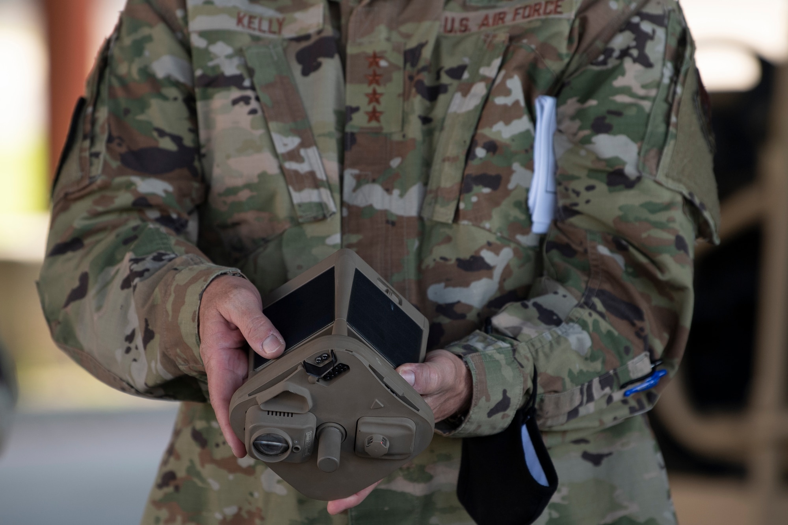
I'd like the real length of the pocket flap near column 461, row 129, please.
172 mm
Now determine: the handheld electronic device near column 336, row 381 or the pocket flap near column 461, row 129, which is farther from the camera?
the pocket flap
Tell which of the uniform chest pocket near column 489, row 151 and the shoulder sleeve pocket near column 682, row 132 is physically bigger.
the shoulder sleeve pocket
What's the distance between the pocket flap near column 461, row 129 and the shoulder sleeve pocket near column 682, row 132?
194 mm
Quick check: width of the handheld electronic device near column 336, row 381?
176 mm
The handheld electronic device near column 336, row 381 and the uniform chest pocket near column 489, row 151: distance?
299 mm
